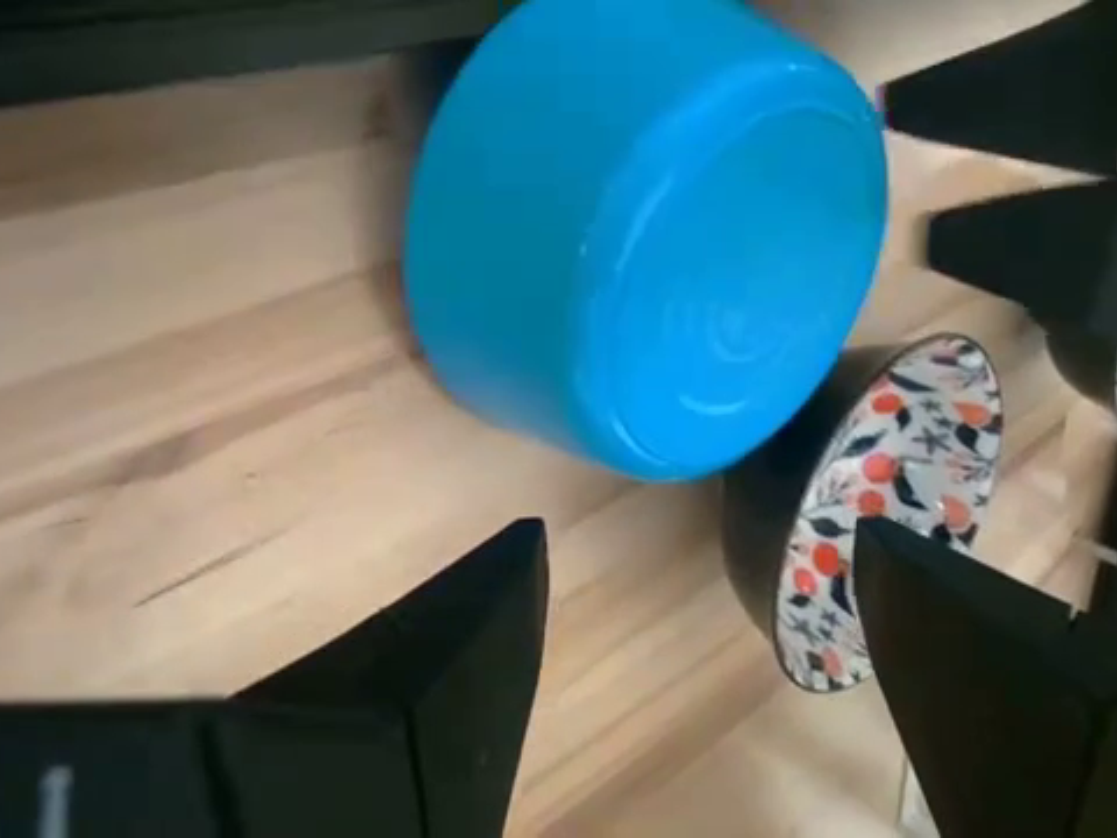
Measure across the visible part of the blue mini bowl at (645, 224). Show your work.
True size ≈ 10.5 cm
Edge pixels: (428, 140), (858, 306)
Size in pixels = √((858 − 428)² + (306 − 140)²) = 461 px
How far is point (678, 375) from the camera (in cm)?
15.1
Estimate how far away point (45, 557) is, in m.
0.14
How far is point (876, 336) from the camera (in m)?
0.29
